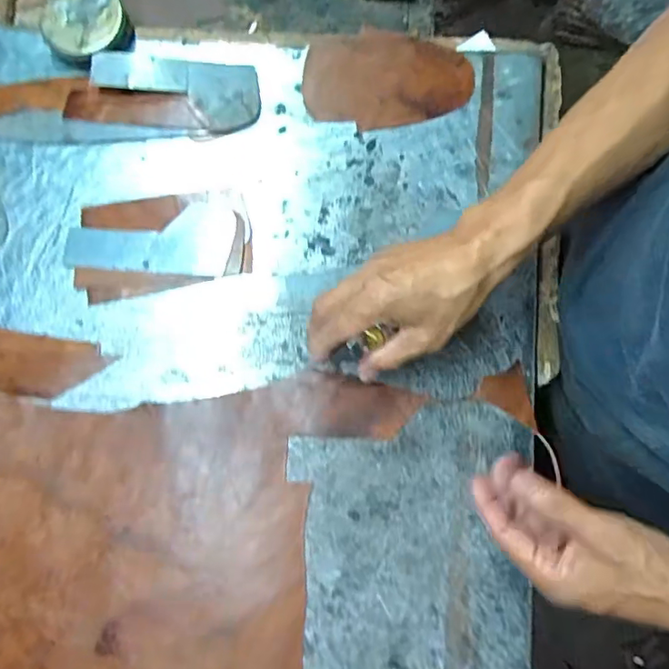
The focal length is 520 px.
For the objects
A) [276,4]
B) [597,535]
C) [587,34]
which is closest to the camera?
[597,535]

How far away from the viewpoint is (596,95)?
338mm

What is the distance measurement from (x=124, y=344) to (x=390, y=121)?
303mm

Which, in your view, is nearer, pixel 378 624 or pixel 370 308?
pixel 370 308

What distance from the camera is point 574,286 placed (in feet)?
1.28

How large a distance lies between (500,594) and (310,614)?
0.14 meters

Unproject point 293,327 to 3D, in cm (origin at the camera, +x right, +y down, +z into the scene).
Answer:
(-3.4, -0.6, 43.6)

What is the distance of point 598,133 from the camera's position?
0.33m

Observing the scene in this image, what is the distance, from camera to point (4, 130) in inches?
18.83

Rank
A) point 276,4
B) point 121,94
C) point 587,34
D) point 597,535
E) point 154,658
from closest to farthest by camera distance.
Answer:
point 597,535 < point 154,658 < point 121,94 < point 276,4 < point 587,34

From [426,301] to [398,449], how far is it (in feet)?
0.45

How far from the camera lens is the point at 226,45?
49.6cm

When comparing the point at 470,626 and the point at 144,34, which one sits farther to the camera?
the point at 144,34

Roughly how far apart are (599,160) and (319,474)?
0.962 feet

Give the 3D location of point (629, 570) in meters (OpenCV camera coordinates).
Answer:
(0.164, 0.131, 0.291)

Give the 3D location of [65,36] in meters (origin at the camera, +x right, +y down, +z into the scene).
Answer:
(-0.244, -0.271, 0.476)

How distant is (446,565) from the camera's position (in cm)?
39.4

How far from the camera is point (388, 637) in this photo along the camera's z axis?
1.258ft

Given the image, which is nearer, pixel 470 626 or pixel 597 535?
pixel 597 535

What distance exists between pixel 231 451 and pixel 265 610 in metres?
0.12

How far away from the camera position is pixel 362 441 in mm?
417

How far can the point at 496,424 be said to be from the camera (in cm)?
41.5

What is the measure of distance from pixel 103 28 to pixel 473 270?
40.5 cm
